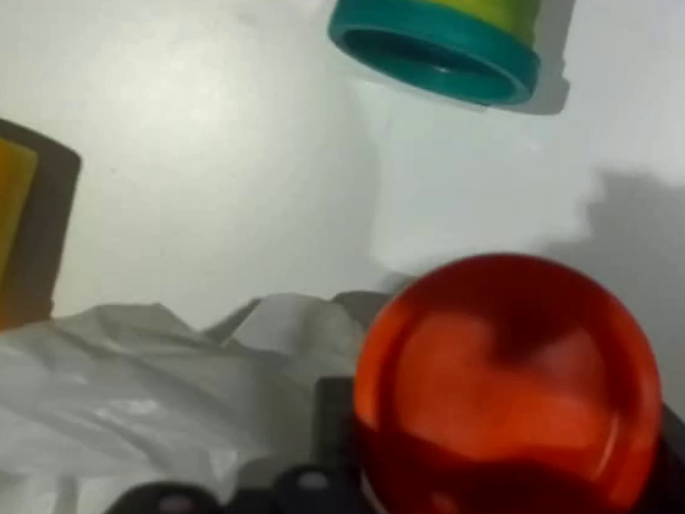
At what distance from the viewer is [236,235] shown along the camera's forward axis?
0.255 m

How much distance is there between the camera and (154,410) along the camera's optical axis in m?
0.171

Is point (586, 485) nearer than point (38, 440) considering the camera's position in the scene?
Yes

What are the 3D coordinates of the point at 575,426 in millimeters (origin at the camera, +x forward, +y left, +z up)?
(143, -37, -27)

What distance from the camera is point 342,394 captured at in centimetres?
15.3

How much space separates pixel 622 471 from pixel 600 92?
0.128m

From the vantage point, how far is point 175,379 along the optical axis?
177 millimetres

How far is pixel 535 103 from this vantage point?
0.242 meters

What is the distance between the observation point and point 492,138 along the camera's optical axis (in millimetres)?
245

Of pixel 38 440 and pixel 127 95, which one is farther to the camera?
pixel 127 95

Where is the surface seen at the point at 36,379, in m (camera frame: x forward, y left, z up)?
(0.174, 0.060, -0.024)

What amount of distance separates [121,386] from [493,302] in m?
0.074

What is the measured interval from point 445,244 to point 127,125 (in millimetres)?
95

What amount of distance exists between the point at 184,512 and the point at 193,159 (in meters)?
0.155

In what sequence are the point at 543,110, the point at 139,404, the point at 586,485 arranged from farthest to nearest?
the point at 543,110
the point at 139,404
the point at 586,485

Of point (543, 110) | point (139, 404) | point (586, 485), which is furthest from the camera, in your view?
point (543, 110)

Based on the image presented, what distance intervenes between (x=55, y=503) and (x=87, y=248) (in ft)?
0.254

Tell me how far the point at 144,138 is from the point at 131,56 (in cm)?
2.3

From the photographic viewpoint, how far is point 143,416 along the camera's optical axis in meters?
0.172

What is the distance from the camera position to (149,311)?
0.663 feet

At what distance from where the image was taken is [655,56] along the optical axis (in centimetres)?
23.8

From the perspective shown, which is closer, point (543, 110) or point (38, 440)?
point (38, 440)

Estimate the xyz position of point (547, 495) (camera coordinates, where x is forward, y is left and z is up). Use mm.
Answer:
(141, -33, -38)
